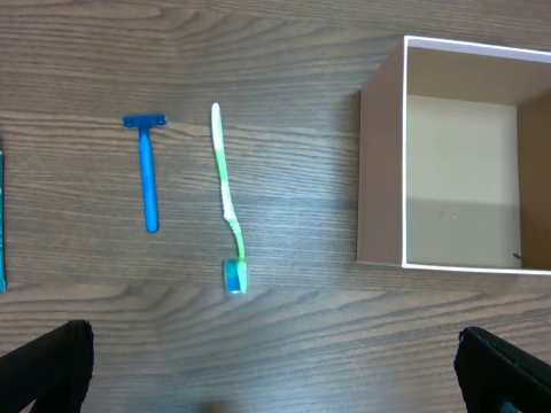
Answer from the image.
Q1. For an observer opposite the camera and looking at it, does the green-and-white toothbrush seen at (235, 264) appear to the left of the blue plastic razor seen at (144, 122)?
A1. yes

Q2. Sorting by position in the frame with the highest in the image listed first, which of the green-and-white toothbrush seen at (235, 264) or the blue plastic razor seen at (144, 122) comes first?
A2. the blue plastic razor

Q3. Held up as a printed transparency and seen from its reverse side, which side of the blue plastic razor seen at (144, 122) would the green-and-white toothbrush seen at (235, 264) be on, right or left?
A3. left

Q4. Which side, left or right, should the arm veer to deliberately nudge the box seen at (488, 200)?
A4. right

